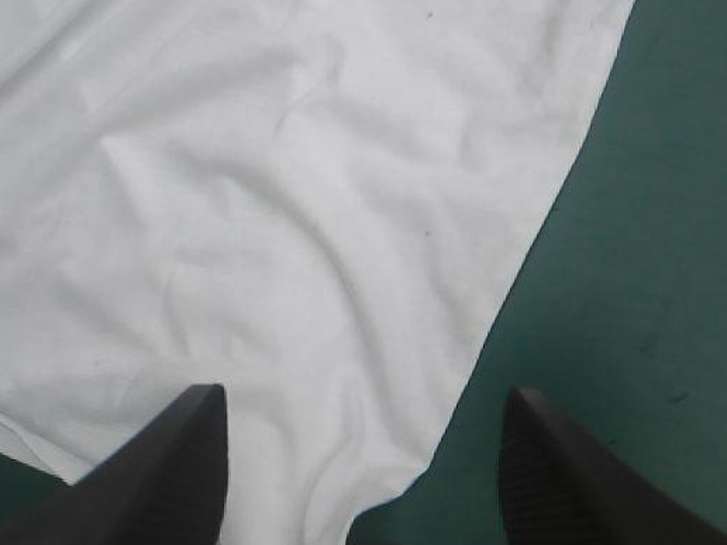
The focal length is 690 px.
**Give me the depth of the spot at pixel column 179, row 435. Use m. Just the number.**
0.10

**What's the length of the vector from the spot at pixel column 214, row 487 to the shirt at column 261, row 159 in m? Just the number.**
0.24

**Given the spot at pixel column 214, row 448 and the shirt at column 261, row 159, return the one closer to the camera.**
spot at pixel column 214, row 448

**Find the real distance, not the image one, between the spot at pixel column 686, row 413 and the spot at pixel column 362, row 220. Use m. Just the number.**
0.16

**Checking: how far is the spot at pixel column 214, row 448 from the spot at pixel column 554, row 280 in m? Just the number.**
0.22

